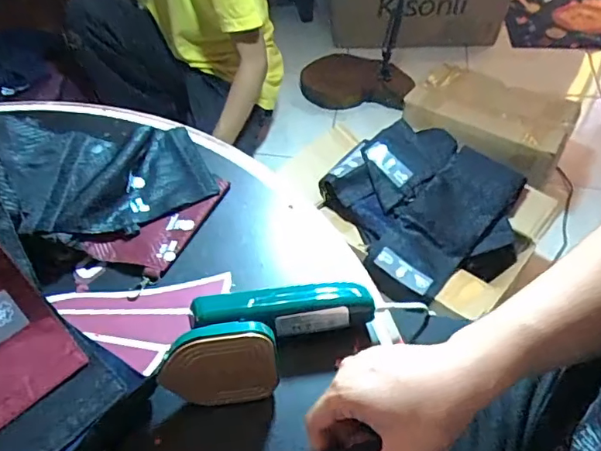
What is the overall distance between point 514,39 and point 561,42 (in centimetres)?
16.2

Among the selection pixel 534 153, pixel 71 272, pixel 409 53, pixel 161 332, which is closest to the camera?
pixel 161 332

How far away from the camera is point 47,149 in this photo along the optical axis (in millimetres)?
589

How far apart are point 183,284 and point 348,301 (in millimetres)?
173

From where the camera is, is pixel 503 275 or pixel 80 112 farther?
pixel 503 275

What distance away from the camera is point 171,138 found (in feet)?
2.171

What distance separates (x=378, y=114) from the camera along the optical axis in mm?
1532

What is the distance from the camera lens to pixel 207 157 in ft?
2.090

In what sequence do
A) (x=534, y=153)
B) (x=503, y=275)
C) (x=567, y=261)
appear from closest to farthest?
(x=567, y=261) → (x=503, y=275) → (x=534, y=153)

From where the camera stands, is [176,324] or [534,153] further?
[534,153]

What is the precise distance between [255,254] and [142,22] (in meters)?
0.883

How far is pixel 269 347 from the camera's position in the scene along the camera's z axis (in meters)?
0.411

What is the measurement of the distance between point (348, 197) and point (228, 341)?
0.644 metres

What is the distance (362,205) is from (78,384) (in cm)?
65.9

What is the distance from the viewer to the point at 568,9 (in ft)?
6.069

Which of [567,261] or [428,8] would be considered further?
[428,8]

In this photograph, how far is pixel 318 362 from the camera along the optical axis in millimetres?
486

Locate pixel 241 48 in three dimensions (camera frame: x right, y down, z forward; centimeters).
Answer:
(-13.1, -39.2, 113.5)

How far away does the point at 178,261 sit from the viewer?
536 millimetres

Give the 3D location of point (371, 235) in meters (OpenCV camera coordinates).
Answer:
(0.137, 0.020, 0.989)

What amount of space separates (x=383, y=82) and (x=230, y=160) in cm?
100.8

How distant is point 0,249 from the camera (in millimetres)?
461

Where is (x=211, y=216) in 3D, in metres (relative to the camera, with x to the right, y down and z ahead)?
(-0.099, -0.010, 0.571)
